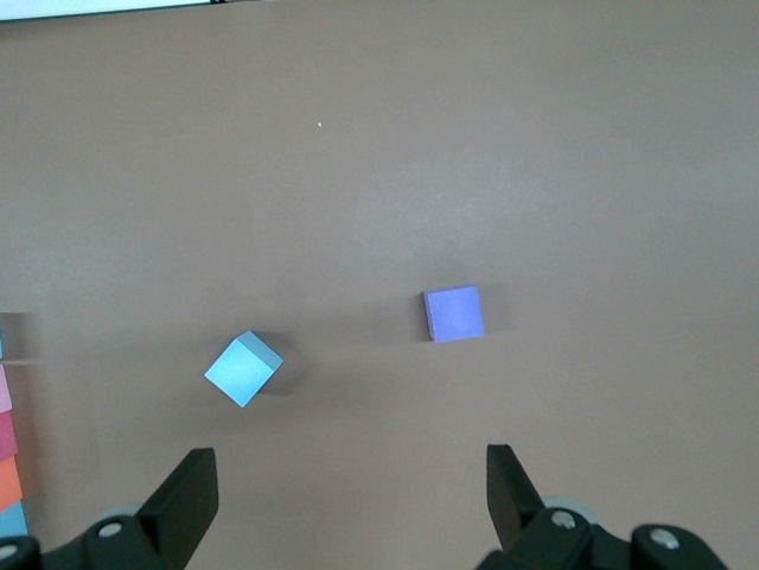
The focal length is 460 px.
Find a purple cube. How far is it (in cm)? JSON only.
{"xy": [454, 314], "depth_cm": 53.9}
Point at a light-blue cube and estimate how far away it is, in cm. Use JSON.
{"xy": [249, 362], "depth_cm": 54.4}
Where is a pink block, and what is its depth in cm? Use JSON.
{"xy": [6, 420], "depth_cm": 60.0}
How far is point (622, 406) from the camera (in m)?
0.612
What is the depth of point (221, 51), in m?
0.583
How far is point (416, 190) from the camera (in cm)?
59.5
